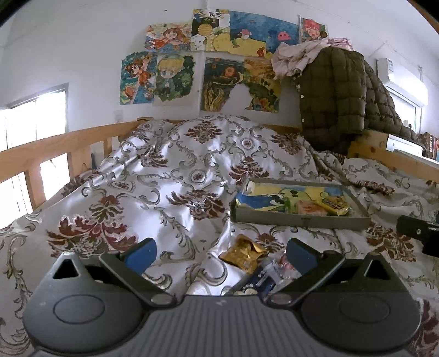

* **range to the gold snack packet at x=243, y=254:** 0.343 metres
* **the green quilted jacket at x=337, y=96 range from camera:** 0.832 metres
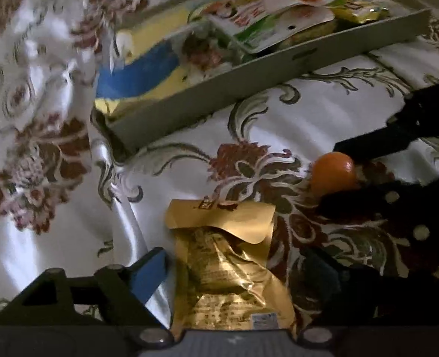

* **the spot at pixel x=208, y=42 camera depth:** 0.267 metres
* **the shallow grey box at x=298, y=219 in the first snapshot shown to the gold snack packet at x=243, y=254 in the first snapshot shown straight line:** 0.182 metres
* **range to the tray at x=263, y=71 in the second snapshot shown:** 0.211 metres
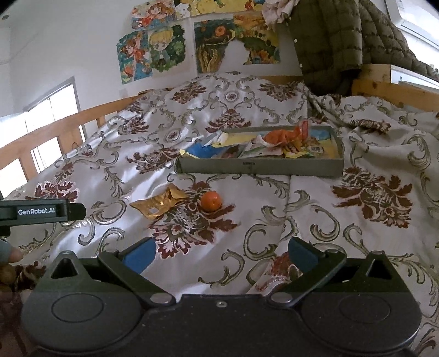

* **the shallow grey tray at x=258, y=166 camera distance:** 0.396 metres
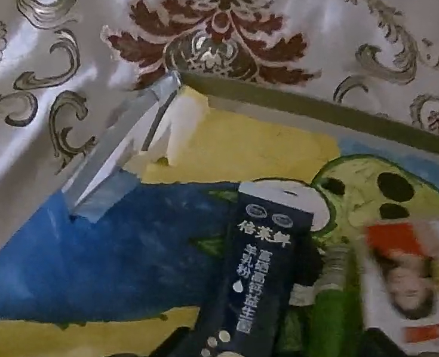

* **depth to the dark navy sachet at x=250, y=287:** 0.204 metres
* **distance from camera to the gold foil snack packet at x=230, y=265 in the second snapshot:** 0.138 metres
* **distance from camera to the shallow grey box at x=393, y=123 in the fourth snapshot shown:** 0.278 metres
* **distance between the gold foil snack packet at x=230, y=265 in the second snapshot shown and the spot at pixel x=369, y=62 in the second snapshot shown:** 0.222 metres
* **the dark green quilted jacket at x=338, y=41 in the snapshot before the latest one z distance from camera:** 0.571 metres
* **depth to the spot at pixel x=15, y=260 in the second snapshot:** 0.153 metres
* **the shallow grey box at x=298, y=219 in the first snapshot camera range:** 0.448 metres
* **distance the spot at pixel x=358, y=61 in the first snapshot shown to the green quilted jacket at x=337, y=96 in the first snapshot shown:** 0.292 metres
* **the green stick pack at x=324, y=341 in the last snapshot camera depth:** 0.180 metres
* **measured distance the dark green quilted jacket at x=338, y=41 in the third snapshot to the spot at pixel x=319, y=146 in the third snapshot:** 0.602 metres
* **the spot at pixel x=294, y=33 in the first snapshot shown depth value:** 1.091 metres
